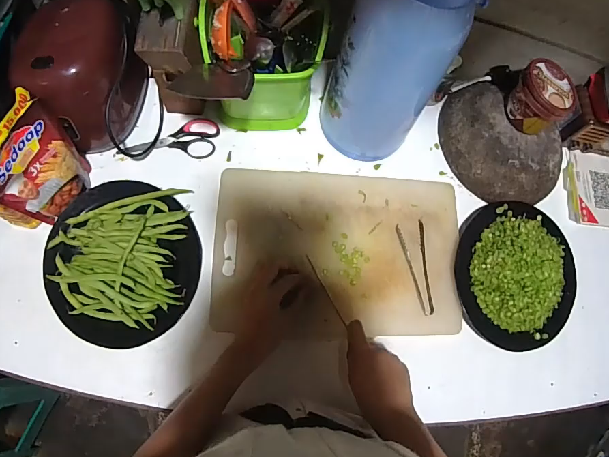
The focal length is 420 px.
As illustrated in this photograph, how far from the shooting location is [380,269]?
0.562 meters

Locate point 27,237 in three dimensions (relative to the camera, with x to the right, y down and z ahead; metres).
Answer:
(-0.412, 0.015, 0.527)

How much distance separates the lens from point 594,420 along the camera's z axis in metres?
1.330

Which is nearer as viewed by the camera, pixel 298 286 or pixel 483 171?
pixel 298 286

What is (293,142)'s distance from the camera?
2.016 feet

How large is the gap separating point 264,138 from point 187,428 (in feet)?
1.344

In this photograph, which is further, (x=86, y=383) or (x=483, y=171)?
(x=483, y=171)

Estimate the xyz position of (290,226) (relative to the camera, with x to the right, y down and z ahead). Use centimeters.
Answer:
(-1.9, -0.3, 56.4)

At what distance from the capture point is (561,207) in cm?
63.0

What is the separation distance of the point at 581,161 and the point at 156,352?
2.606 feet

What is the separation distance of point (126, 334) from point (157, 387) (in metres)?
0.084

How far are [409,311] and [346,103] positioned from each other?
288 millimetres

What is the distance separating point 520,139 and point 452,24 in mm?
298

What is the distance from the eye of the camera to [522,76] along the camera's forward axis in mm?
522

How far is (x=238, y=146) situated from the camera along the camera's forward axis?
1.964ft

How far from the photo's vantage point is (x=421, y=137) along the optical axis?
2.080 feet

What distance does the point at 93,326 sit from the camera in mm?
480

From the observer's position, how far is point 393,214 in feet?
1.924

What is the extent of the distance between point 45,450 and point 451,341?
1444 mm

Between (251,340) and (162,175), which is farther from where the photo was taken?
(162,175)

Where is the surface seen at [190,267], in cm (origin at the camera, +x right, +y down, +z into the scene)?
(-14.8, 5.1, 53.0)
